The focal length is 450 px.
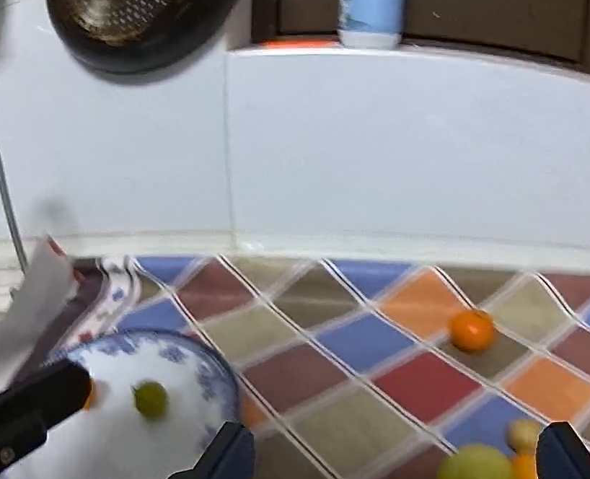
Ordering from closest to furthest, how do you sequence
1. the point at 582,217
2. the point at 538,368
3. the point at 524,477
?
the point at 524,477 < the point at 538,368 < the point at 582,217

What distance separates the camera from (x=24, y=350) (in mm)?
401

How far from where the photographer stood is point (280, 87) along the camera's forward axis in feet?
1.337

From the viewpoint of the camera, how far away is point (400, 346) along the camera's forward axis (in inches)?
14.98

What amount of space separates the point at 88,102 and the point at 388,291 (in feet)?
1.258

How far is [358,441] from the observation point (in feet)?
0.937

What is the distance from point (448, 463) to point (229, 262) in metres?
0.300

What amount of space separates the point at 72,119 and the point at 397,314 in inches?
16.33

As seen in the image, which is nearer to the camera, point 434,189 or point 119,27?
point 119,27

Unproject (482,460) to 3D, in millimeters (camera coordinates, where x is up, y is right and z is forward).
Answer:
(-125, 103, 213)

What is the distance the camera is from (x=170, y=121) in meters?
0.436

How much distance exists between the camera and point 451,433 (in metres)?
0.284

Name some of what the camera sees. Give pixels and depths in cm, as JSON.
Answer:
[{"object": "small pale fruit", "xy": [524, 433], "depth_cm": 25.1}, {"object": "checked cloth", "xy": [360, 384], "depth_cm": 33.9}]

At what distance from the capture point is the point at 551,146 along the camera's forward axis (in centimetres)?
38.4

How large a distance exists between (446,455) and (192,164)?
0.360 metres

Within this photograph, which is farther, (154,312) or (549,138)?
(154,312)

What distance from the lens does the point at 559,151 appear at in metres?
0.385

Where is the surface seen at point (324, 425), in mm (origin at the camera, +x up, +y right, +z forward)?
(-134, 18, 302)
